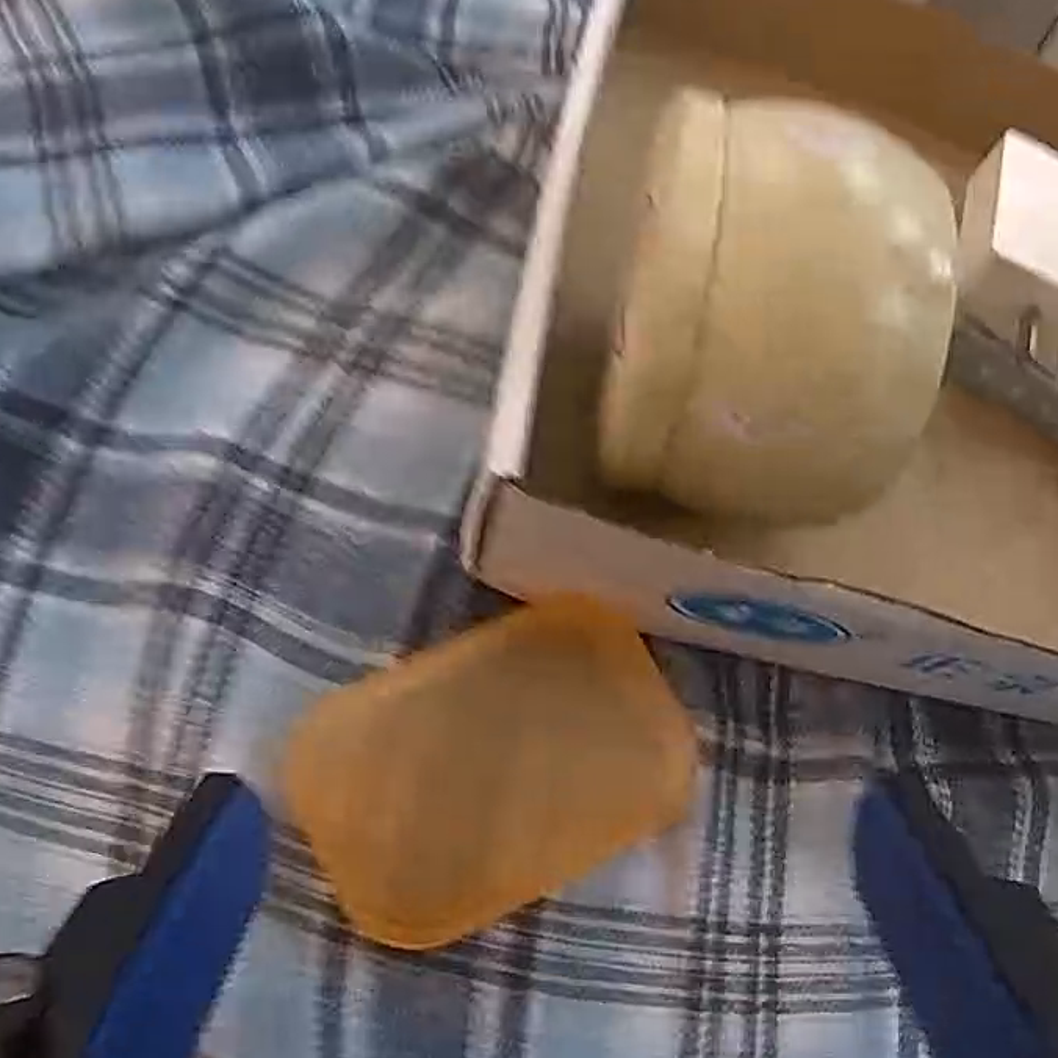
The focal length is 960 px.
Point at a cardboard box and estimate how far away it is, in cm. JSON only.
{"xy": [974, 586], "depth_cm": 19.1}
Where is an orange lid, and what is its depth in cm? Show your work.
Pixel: (487, 770)
Edge pixels: (318, 859), (658, 674)
Size in pixels = sqrt((658 - 318)^2 + (859 - 674)^2) = 387 px
Actual size: about 6.0 cm
Distance from the camera = focal length * actual size / size in pixels = 960 * 6.0 / 387 = 14.9 cm
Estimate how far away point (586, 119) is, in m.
0.16
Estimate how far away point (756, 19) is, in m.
0.23
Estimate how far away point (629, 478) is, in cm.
15.1
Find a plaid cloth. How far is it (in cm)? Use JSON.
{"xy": [0, 396], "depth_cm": 15.8}
